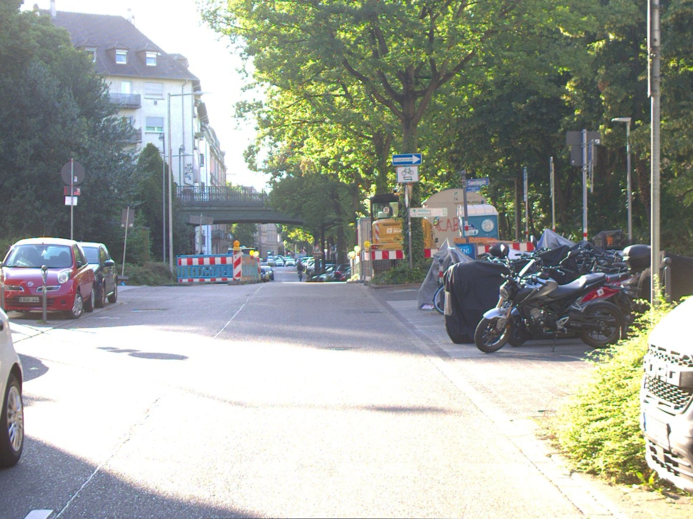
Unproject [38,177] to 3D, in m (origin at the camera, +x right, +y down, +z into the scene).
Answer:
(-11.71, -3.10, 56.28)

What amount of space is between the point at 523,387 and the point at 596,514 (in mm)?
6665

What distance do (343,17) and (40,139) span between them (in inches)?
912

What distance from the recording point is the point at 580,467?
9.69m

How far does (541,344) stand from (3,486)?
12059 mm

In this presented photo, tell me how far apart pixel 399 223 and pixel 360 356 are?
91.7ft

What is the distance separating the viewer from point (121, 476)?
9228 mm

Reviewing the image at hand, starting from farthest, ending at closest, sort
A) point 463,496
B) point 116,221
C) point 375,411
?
point 116,221
point 375,411
point 463,496

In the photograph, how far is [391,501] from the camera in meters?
8.53

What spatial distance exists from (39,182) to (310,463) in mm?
48064

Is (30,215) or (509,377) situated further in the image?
(30,215)

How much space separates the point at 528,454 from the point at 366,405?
2968 mm

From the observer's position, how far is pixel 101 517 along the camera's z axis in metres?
7.97

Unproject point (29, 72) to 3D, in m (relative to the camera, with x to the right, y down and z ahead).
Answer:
(-12.14, -7.12, 56.60)

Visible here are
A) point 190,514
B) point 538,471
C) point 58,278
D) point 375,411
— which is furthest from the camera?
point 58,278

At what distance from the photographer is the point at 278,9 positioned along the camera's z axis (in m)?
39.0

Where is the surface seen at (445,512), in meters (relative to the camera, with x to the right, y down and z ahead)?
(0.55, 1.39, 8.20)

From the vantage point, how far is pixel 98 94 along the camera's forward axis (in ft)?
203

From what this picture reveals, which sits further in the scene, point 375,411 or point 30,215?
point 30,215

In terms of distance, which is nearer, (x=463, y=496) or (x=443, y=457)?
(x=463, y=496)

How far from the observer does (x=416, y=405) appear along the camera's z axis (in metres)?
13.2

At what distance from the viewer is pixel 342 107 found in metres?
50.4

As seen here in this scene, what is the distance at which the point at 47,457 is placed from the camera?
9.97 m
